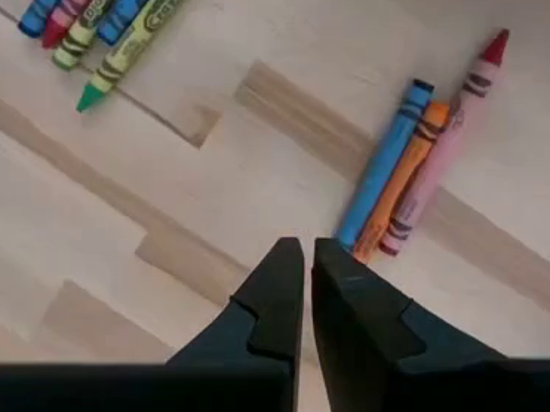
The range from the camera to the surface at (547, 183) is 18.2 cm.
For the surface at (54, 386) versus the surface at (129, 267), the deeper object is the surface at (129, 267).
From where the picture was taken, the surface at (408, 301) is about 7.6 cm away.
From the lens, the surface at (402, 236) is about 18.9 cm away.
From the look of it, the surface at (301, 194) is 19.5 cm from the camera.
From where the picture was taken, the surface at (254, 116) is about 18.8 cm away.
